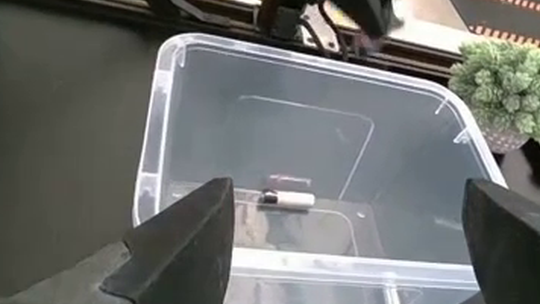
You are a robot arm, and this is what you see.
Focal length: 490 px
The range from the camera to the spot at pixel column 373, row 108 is 41 centimeters.
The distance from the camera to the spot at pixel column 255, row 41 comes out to 62 centimeters.
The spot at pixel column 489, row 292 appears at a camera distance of 9 centimeters.
